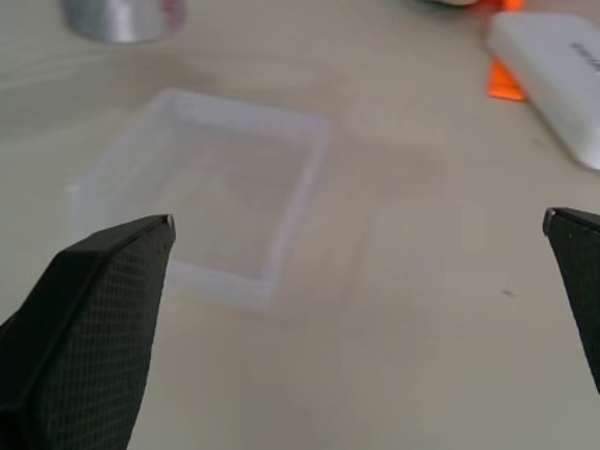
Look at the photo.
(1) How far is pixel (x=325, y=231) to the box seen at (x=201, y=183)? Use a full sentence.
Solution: The real-world distance between pixel (x=325, y=231) and the box seen at (x=201, y=183) is approximately 7.8 cm.
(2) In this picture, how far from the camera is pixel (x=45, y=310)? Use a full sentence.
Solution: Pixel (x=45, y=310) lies at roughly 6.7 cm from the camera.
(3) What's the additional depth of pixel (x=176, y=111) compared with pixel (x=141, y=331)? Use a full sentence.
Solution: The extra depth of pixel (x=176, y=111) over pixel (x=141, y=331) is 26.5 cm.
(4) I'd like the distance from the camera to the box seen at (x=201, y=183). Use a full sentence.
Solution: The camera sees the box seen at (x=201, y=183) at a depth of 31.6 cm.
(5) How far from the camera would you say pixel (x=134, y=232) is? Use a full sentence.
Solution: From the viewpoint of this photo, pixel (x=134, y=232) is 8.8 cm away.
